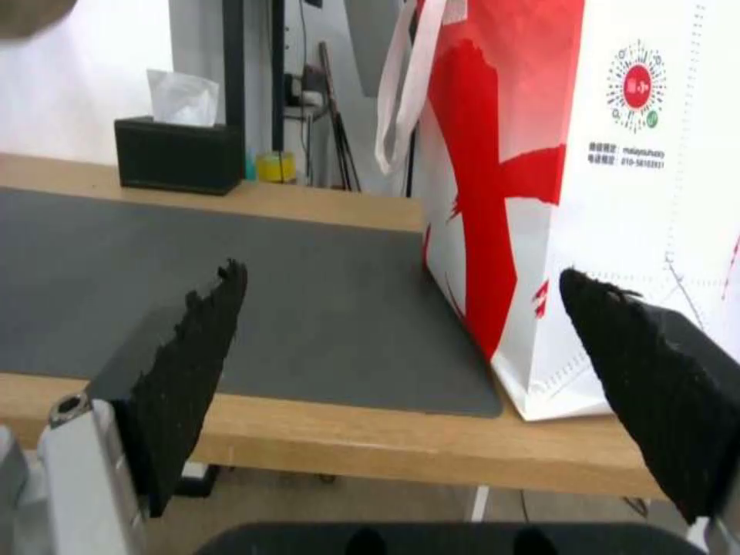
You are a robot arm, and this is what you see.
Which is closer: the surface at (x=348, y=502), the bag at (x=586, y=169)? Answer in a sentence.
Of the surface at (x=348, y=502) and the bag at (x=586, y=169), the one in front from the camera's view is the bag at (x=586, y=169).
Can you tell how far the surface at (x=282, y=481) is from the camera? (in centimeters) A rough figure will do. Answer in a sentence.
The range from the camera to the surface at (x=282, y=481) is 122 centimeters.
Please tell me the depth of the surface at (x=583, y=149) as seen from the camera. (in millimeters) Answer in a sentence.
The estimated depth of the surface at (x=583, y=149) from the camera is 252 millimeters.
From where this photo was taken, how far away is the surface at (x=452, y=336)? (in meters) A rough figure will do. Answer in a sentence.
Relative to the camera, the surface at (x=452, y=336) sits at a depth of 0.39 meters.
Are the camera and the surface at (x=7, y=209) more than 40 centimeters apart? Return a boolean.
true
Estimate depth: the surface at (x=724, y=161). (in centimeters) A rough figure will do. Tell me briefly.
The surface at (x=724, y=161) is at a depth of 26 centimeters.
